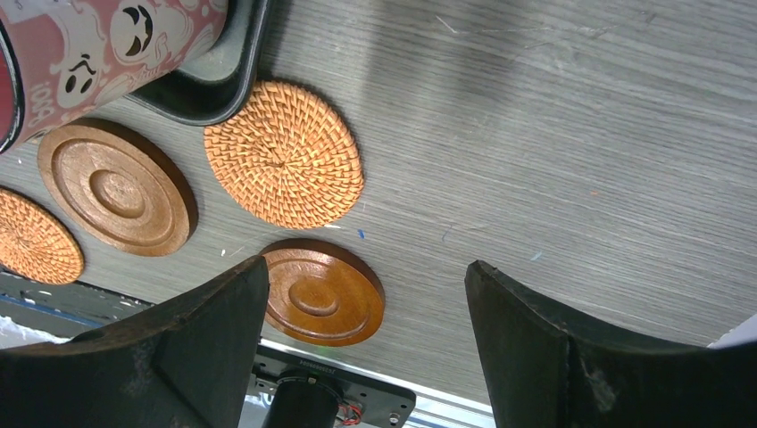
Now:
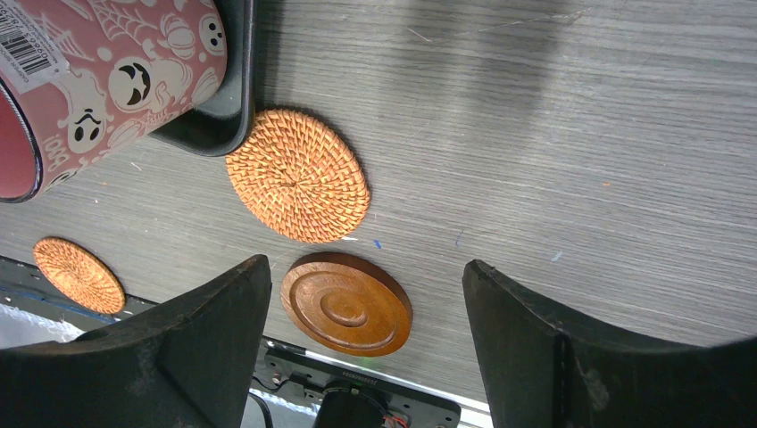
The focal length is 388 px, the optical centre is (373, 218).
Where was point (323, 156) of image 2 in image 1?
[321, 138]
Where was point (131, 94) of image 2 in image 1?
[132, 43]
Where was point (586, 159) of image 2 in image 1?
[581, 168]
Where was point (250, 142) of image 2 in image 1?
[239, 114]
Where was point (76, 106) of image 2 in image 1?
[73, 49]
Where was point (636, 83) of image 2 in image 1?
[640, 103]
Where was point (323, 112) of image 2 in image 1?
[327, 91]
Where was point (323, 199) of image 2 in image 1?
[312, 183]
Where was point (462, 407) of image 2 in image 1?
[418, 394]
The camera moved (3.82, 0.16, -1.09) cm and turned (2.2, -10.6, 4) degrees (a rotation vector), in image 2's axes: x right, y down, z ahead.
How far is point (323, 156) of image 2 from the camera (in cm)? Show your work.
In image 1: (321, 138)
Lens distortion: small
With the camera's turn undone = (321, 138) rotated by (-2.2, 10.6, -4) degrees = (388, 155)
Shift in x = 388 - 323 = 65 px
Pixels from centre = 388 - 373 = 15 px
Depth = (focal length × move right - pixels from centre × move ahead) / shift = (388 × 3.82 - 15 × (-1.09)) / 65 = (1482.16 - (-16.35)) / 65 = 1498.51 / 65 = 23.1 cm
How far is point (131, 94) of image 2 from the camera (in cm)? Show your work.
In image 1: (132, 43)
Lens distortion: small
With the camera's turn undone = (132, 43) rotated by (-2.2, 10.6, -4) degrees = (215, 88)
Shift in x = 215 - 131 = 84 px
Pixels from centre = 215 - 373 = -158 px
Depth = (focal length × move right - pixels from centre × move ahead) / shift = (388 × 3.82 - (-158) × (-1.09)) / 84 = (1482.16 - 172.22) / 84 = 1309.94 / 84 = 15.6 cm
